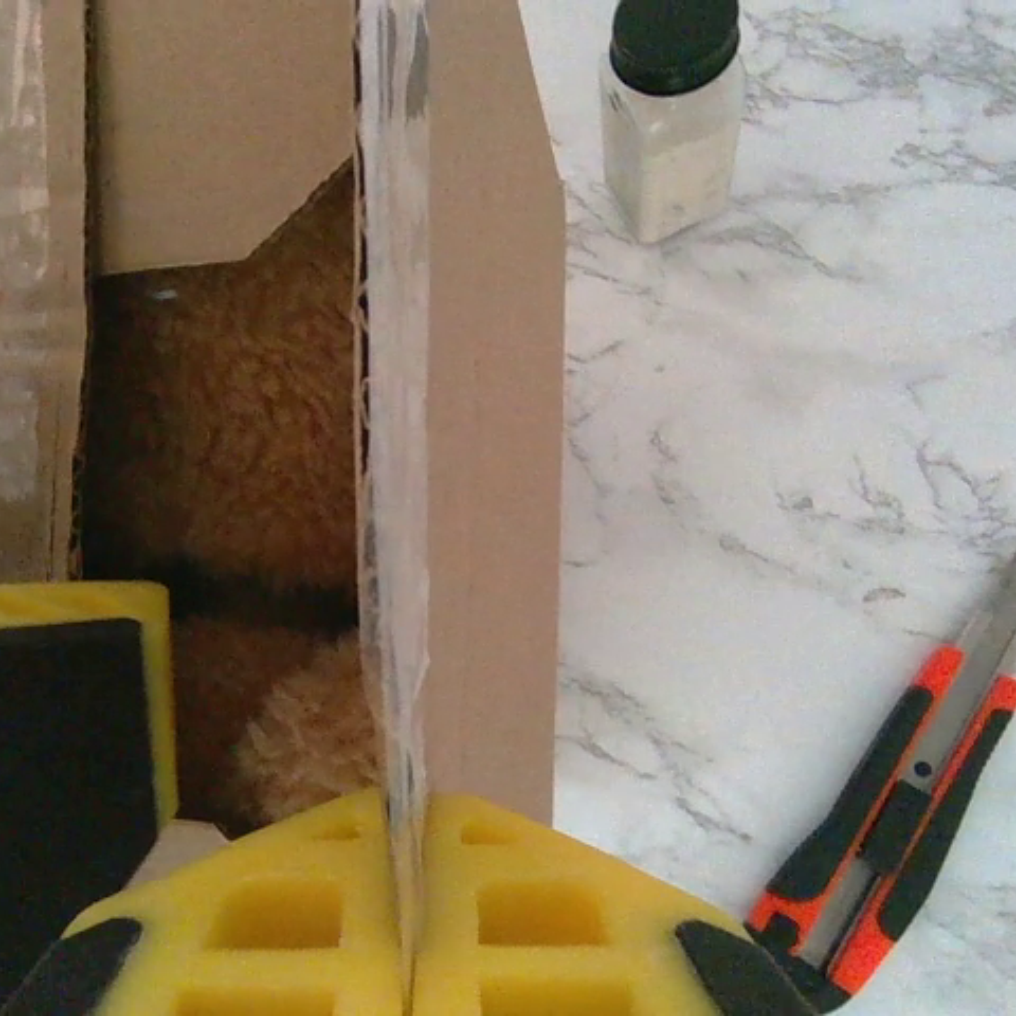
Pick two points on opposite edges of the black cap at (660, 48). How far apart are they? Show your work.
Actual size ≈ 4.2 cm
Endpoints: (610, 48), (737, 48)
Size in pixels = 737 − 610 = 127 px
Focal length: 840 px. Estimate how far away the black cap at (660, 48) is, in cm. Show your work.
Distance from the camera = focal length × actual size ÷ size in pixels = 840 × 4.2 ÷ 127 = 27.8 cm
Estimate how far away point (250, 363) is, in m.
0.150
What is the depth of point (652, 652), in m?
0.334
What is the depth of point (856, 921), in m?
0.284
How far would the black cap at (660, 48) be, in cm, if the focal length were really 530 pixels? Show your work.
Distance from the camera = focal length × actual size ÷ size in pixels = 530 × 4.2 ÷ 127 = 17.5 cm
